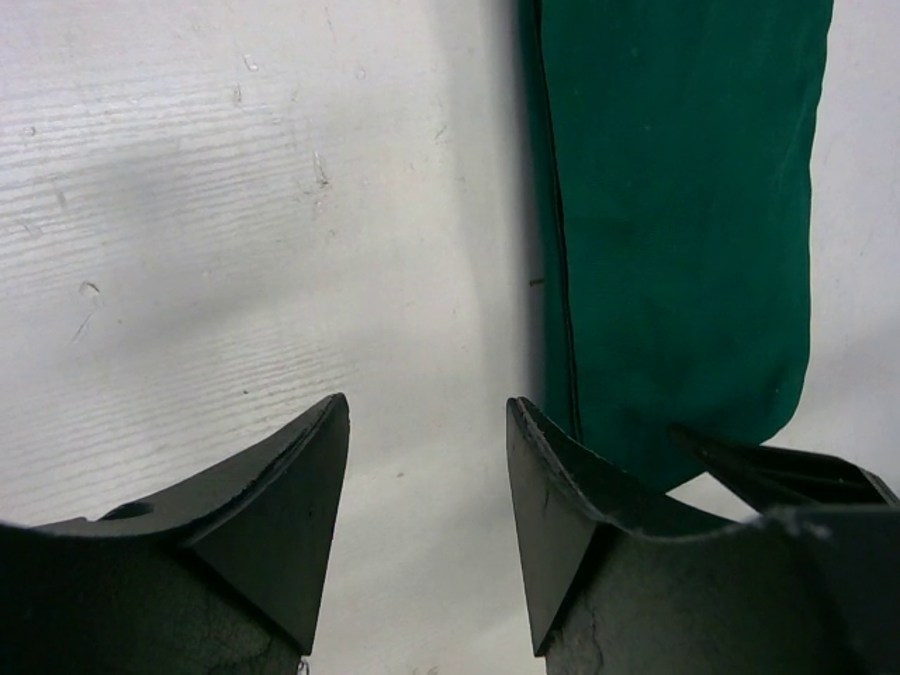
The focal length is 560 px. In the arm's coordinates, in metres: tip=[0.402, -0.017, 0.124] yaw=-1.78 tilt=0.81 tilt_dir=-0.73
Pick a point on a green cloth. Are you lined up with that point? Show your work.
Green cloth: at (672, 106)
Going straight down, the gripper lands at: (325, 338)
Error right in the image: about 0.157 m
Error up in the image: about 0.104 m
Image right, in the arm's axes = (cos(yaw), sin(yaw)) = (cos(-1.78), sin(-1.78)) = (-0.208, -0.978)
Image up, in the arm's axes = (-sin(yaw), cos(yaw)) = (0.978, -0.208)
Move = error right * image right + error up * image up = 0.157 * (-0.208, -0.978) + 0.104 * (0.978, -0.208) = (0.069, -0.175) m
Goal = tip + move = (0.402, -0.017) + (0.069, -0.175) = (0.471, -0.192) m
Length of the move = sqrt(0.069^2 + (-0.175)^2) = 0.188 m
Lined up (within 0.02 m)? 0.188 >= 0.02, so no
